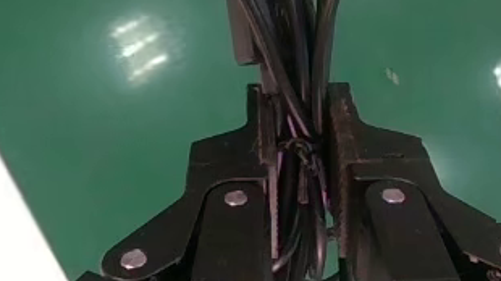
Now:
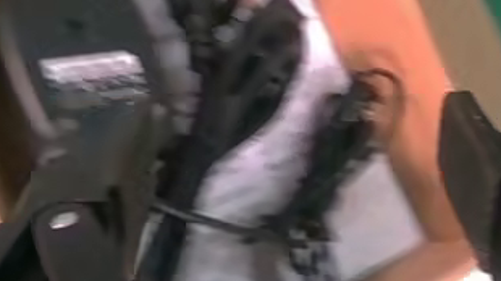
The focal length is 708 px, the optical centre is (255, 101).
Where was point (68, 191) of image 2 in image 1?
on the gripper
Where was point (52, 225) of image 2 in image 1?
on the gripper
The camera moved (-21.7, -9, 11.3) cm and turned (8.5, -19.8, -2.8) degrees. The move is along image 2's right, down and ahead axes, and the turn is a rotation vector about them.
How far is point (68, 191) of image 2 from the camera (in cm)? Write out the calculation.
Match in image 1: it moves with the camera, so can't triangulate
Estimated depth ≈ 11.8 cm
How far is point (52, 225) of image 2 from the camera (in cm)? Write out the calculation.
Match in image 1: it moves with the camera, so can't triangulate
Estimated depth ≈ 11.0 cm
